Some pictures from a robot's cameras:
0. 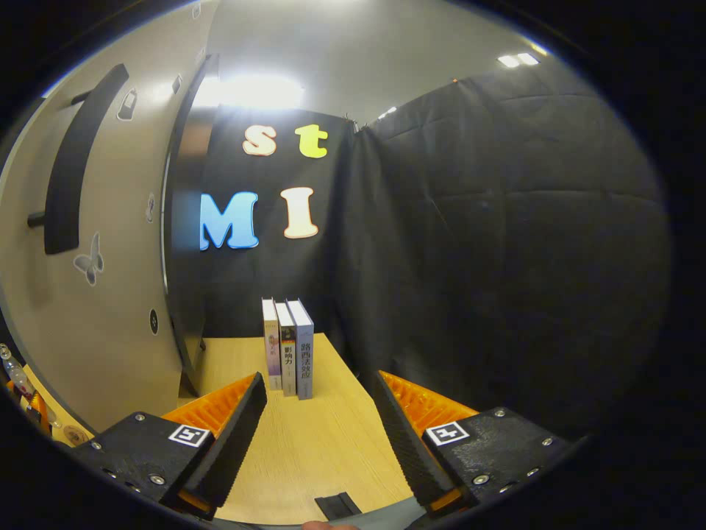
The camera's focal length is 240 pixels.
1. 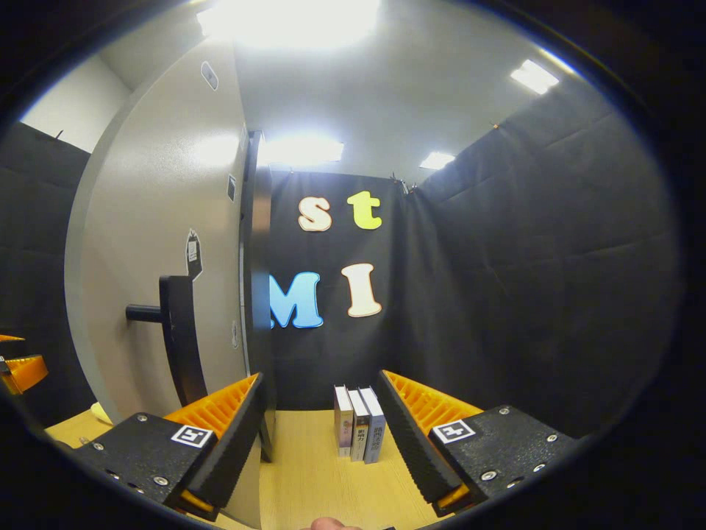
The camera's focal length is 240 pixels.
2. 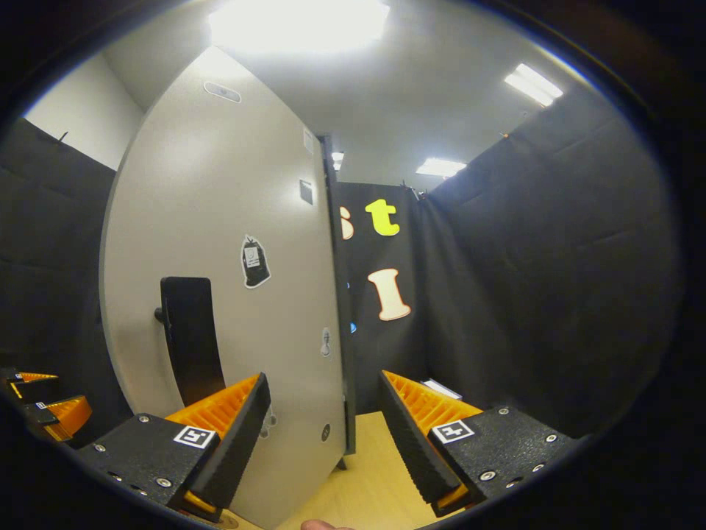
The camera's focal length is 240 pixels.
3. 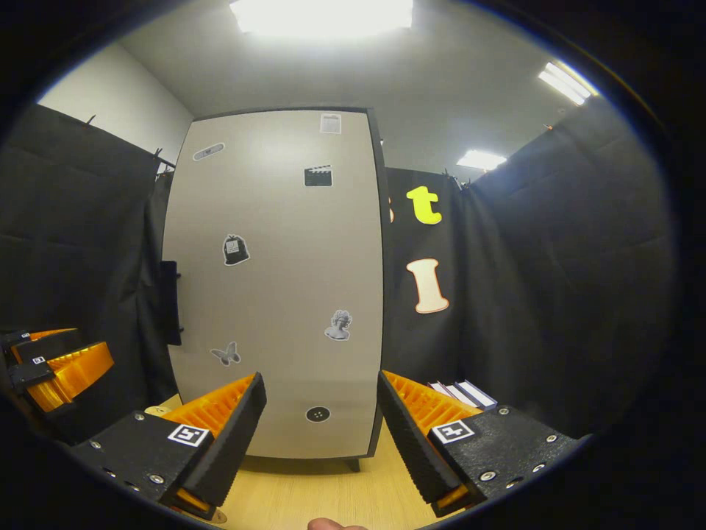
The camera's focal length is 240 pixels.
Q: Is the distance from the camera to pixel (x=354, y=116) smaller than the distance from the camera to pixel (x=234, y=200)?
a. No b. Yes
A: a.
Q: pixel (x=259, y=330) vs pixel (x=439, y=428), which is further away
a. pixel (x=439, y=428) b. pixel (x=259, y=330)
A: b.
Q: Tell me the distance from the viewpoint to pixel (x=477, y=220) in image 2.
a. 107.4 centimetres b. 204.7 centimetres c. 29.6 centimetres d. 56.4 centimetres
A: a.
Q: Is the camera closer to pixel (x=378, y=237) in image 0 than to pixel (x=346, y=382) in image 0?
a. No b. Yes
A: a.
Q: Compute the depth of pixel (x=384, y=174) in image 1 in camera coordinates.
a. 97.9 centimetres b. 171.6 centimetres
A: b.
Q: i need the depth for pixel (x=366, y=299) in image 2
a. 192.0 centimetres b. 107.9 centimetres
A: b.
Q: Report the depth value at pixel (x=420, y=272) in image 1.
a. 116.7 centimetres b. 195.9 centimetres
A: a.
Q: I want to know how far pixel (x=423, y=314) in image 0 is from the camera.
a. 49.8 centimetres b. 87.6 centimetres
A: b.
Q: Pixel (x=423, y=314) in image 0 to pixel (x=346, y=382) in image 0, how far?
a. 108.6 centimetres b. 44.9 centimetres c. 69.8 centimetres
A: b.
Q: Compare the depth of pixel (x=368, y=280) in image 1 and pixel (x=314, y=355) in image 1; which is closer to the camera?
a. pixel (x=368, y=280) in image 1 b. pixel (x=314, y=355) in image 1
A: b.
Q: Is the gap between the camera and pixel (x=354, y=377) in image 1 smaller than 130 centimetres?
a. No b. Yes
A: b.
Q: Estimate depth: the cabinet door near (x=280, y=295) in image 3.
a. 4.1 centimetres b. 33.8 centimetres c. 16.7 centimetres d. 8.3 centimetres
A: b.
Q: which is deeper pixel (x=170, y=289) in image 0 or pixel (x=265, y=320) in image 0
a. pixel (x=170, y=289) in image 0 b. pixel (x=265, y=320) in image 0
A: b.
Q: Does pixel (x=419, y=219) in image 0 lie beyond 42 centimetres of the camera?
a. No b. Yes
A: b.
